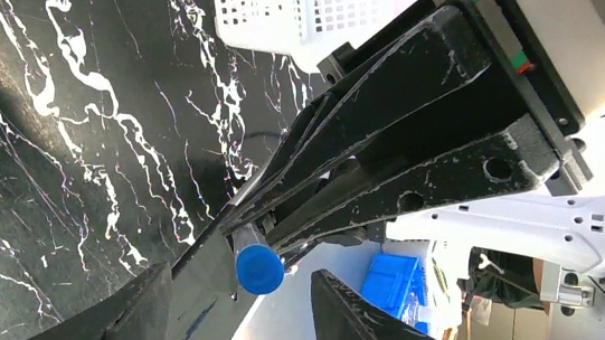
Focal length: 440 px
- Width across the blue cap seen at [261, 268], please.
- Best guess: 1.4 cm.
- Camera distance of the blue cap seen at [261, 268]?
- Roughly 12.5 cm from the viewpoint.
